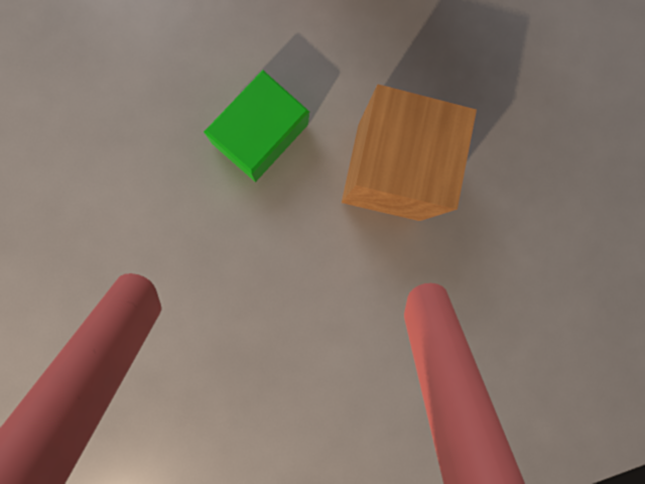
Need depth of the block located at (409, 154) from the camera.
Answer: ~0.159 m
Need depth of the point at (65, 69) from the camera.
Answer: ~0.195 m
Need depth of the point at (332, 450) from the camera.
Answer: ~0.196 m
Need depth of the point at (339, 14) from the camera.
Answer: ~0.210 m
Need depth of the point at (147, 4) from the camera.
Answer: ~0.201 m
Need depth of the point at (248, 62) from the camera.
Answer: ~0.204 m
